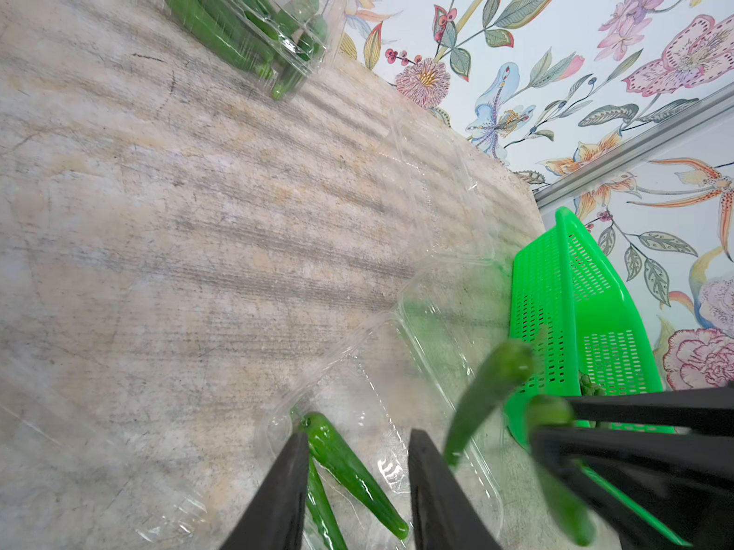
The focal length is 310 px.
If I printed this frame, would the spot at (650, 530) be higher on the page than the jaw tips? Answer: No
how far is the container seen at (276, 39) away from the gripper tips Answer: 30.8 cm
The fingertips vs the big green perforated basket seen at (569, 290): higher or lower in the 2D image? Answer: Lower
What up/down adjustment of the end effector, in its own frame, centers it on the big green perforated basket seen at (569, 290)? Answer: Down: 8.9 cm
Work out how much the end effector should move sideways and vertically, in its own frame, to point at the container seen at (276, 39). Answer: Left: 7.3 cm / up: 13.4 cm
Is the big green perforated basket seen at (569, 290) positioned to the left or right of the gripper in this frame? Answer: Right
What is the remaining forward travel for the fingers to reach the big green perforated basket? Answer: 24.7 cm
